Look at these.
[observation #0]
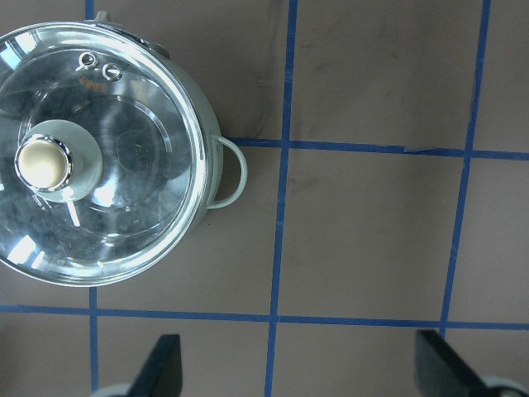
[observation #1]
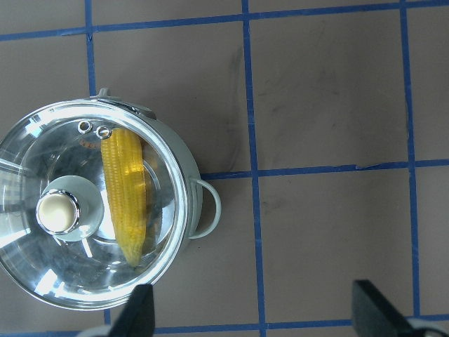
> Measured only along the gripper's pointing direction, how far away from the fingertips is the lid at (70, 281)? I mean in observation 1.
I'd say 22.8 cm.
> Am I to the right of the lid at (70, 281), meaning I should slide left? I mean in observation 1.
yep
